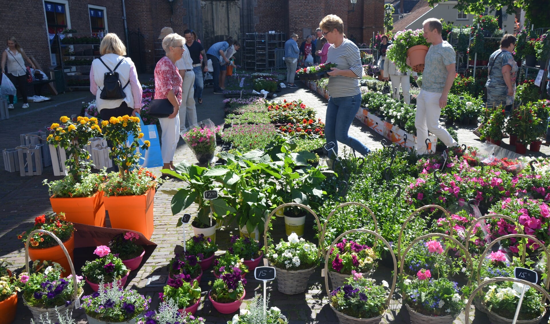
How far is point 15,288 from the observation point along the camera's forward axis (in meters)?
3.13

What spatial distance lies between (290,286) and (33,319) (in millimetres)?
1908

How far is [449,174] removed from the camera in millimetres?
4801

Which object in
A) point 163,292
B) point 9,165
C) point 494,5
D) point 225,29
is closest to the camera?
point 163,292

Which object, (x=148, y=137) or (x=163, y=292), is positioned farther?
(x=148, y=137)

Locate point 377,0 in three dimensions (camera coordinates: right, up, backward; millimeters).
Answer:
(5561, 8725, -22969)

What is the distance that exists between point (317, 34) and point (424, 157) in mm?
11569

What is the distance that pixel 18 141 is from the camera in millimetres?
8328

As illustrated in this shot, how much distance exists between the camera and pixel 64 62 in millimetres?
16406

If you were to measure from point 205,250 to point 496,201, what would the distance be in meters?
3.18

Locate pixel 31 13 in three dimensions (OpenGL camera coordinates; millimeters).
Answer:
(-8332, 5066, -14523)

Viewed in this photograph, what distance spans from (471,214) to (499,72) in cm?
478

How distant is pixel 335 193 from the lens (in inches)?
177

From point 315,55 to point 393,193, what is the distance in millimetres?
14399

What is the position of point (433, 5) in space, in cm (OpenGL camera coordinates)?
(845, 833, -2256)

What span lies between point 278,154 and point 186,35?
20.5 feet

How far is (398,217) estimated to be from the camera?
3938 millimetres

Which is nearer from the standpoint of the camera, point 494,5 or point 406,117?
point 406,117

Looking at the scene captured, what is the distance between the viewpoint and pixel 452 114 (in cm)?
935

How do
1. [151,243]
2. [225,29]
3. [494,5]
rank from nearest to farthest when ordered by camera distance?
[151,243], [494,5], [225,29]

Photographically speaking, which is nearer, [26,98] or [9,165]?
[9,165]

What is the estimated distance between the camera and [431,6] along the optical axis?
22.5 metres

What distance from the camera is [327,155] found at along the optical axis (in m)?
5.56
